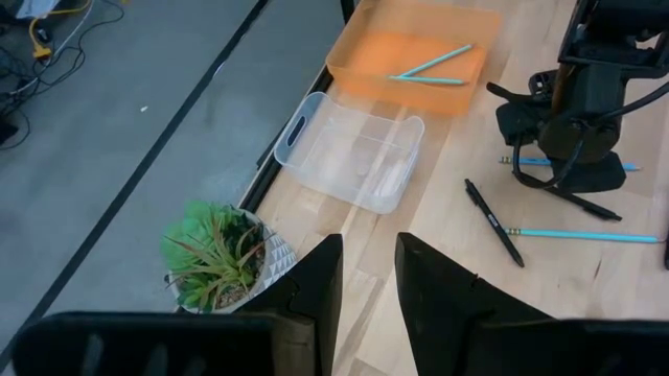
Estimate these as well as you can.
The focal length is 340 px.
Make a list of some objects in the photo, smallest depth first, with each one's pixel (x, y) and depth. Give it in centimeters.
1. potted succulent plant: [217, 258], 35.5 cm
2. black pen: [598, 211], 45.1 cm
3. black pen: [471, 190], 49.8 cm
4. clear plastic container: [359, 158], 56.7 cm
5. orange plastic container: [382, 39], 67.9 cm
6. yellow cable: [41, 51], 236.6 cm

